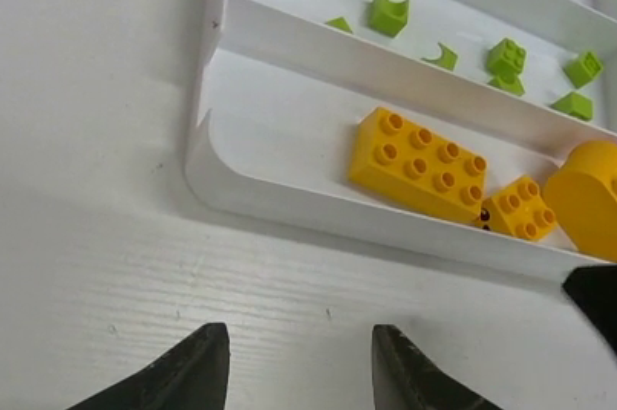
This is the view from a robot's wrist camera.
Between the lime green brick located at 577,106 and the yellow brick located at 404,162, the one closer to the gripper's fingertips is the yellow brick.
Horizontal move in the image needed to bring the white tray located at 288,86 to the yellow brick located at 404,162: right.
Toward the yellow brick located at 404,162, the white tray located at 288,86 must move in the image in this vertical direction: down.
